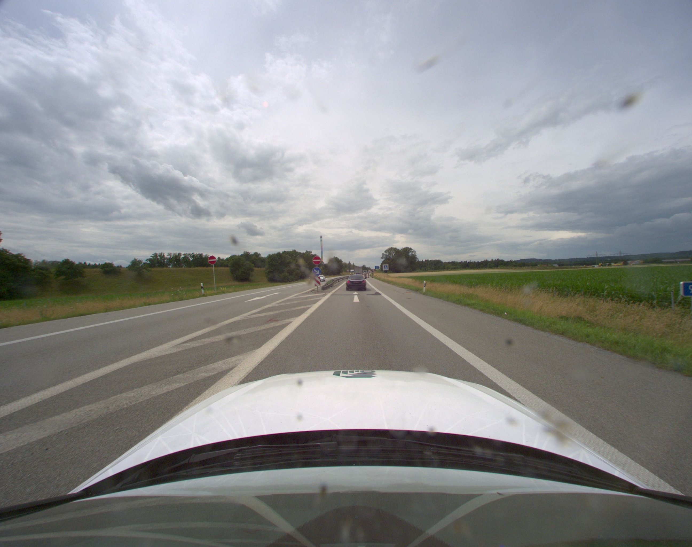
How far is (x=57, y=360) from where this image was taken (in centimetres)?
464

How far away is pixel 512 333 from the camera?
641 centimetres

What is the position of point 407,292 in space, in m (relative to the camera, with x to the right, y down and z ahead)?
(4.63, 1.65, 21.22)

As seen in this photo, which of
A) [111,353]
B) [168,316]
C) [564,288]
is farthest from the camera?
[564,288]

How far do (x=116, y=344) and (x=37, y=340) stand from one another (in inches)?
84.9

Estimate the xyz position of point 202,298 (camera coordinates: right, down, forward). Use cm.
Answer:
(-992, 177, 1735)

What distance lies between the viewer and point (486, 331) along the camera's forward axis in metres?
6.69

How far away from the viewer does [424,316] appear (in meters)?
9.14

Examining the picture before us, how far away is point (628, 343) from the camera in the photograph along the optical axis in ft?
16.3

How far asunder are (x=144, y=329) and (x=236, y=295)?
12380 millimetres

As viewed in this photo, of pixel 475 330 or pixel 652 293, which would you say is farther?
pixel 652 293

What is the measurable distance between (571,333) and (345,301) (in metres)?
10.2

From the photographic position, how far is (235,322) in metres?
8.27

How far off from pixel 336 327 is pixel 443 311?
16.8 feet

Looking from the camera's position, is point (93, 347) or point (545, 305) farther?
point (545, 305)

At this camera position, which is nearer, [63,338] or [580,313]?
[63,338]

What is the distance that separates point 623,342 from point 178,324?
1116cm

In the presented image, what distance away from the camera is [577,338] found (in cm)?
574

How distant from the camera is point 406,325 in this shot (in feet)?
25.1

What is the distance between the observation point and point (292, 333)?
6.65 metres

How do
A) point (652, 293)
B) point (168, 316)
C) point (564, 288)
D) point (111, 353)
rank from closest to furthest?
point (111, 353) < point (168, 316) < point (652, 293) < point (564, 288)

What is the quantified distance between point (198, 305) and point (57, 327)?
5564mm

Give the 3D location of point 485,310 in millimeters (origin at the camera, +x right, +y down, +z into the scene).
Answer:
(5265, 1500, 10129)
